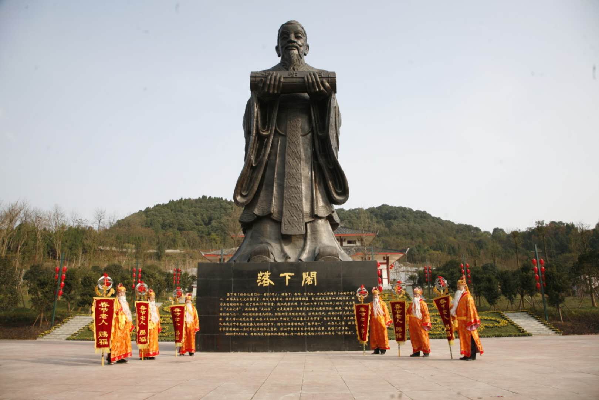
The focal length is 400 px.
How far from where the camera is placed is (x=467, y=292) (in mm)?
5391

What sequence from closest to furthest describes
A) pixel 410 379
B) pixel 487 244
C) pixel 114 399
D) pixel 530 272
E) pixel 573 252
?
pixel 114 399
pixel 410 379
pixel 530 272
pixel 573 252
pixel 487 244

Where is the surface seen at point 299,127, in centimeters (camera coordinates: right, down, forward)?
(0, -141, 782)

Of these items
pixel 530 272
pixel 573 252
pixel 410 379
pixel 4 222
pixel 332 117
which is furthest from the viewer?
pixel 573 252

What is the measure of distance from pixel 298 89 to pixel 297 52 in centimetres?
98

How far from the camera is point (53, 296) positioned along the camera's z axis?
46.0 feet

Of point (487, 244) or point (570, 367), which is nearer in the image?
point (570, 367)

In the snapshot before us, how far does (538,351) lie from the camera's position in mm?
6312

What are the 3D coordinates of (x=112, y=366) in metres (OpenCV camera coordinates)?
(-2.27, 2.01, 4.86)

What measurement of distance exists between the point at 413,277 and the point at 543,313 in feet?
35.6

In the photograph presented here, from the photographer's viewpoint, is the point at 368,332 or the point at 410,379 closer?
the point at 410,379

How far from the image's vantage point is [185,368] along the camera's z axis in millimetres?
4414

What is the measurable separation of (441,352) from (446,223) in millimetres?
50803

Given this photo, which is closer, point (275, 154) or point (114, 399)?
point (114, 399)

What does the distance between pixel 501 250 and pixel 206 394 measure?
34868 millimetres

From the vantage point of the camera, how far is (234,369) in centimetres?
423

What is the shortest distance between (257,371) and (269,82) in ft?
16.4

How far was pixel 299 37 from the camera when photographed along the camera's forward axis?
26.1 ft

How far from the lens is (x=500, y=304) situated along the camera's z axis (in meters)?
19.4

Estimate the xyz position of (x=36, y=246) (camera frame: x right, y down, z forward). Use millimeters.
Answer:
(-16008, 2850, 24438)

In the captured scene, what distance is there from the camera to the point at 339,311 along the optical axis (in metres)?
6.50

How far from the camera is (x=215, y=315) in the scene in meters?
6.52

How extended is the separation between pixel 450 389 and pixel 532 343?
6670mm
